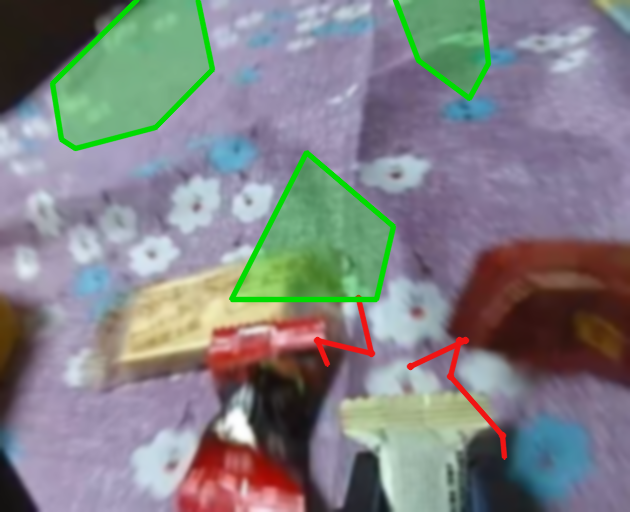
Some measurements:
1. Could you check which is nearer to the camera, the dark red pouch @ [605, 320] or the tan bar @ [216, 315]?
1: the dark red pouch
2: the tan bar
1: the dark red pouch
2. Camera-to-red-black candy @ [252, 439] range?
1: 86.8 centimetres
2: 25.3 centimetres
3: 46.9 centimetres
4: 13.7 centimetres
4: 13.7 centimetres
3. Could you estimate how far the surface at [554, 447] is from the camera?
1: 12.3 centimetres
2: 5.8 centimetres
1: 12.3 centimetres
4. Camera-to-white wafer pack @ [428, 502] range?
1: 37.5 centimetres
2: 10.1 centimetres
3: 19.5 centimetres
2: 10.1 centimetres
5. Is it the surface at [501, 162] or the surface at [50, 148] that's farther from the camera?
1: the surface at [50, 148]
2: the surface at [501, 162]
1: the surface at [50, 148]
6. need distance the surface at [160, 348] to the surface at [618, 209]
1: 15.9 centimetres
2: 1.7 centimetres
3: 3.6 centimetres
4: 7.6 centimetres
1: 15.9 centimetres
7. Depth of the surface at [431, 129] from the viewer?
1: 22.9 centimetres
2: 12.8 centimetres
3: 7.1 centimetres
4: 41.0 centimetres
1: 22.9 centimetres
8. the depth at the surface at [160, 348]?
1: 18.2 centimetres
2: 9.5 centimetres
1: 18.2 centimetres
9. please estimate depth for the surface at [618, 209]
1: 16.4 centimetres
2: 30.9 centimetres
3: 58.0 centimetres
1: 16.4 centimetres
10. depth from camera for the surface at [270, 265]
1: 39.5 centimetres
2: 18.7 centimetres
2: 18.7 centimetres
